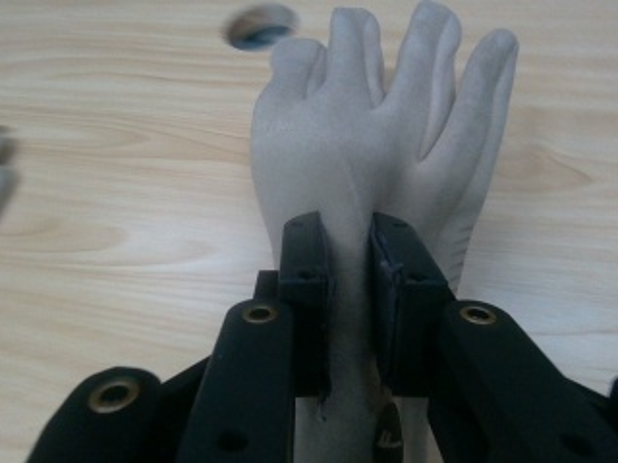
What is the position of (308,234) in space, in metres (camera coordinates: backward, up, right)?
(-0.092, -0.001, 0.000)

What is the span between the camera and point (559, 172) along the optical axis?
0.632 ft

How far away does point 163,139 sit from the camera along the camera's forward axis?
0.794 feet

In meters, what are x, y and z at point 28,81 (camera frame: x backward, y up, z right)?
(-0.292, 0.106, -0.199)

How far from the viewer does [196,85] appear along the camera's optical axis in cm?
26.1

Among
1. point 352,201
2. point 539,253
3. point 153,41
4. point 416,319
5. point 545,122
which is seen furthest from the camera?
point 153,41

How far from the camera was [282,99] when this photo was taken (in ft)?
0.451

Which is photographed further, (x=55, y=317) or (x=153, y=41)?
(x=153, y=41)

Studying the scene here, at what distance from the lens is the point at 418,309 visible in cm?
7.5

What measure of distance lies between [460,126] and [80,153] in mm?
219

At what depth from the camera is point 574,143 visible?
19.8cm

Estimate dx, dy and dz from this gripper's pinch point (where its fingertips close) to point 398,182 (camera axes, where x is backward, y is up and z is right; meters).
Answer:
(-0.007, 0.020, 0.018)

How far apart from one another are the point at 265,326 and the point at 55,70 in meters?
0.314

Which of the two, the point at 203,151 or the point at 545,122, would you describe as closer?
the point at 545,122

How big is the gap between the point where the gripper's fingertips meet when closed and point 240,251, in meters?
0.093

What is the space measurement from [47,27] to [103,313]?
26.2 centimetres

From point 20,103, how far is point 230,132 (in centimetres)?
16.2

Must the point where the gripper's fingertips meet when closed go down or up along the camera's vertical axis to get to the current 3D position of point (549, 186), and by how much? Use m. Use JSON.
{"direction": "up", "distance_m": 0.027}

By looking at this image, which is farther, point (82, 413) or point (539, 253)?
point (539, 253)

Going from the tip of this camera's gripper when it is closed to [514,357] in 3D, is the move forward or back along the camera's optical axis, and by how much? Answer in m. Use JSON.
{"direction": "back", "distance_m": 0.053}

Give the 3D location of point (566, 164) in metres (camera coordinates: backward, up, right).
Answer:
(-0.194, 0.031, 0.119)

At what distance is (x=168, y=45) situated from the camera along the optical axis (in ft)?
0.942

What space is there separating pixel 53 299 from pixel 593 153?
264 mm

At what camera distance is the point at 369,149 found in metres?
0.118

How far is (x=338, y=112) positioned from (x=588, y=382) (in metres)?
0.128

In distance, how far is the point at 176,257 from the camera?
0.201 m

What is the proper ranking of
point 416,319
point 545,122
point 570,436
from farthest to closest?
point 545,122
point 416,319
point 570,436
